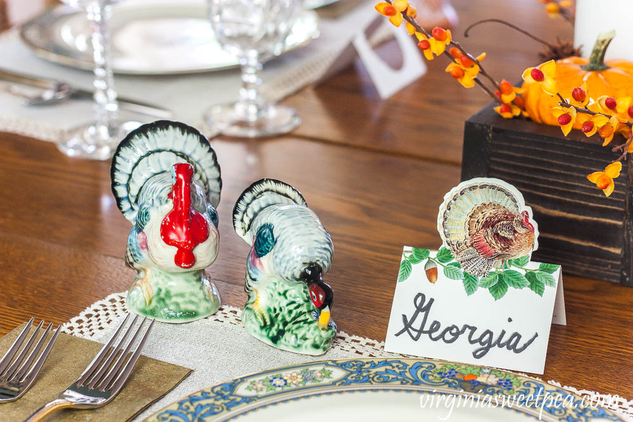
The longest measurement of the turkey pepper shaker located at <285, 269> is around 8.1 cm.
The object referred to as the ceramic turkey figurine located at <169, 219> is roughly 9.5 cm long.
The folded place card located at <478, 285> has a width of 8.6 cm.
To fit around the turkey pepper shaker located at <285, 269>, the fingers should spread 3.9 cm.
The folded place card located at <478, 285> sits 53.2 cm from the camera.
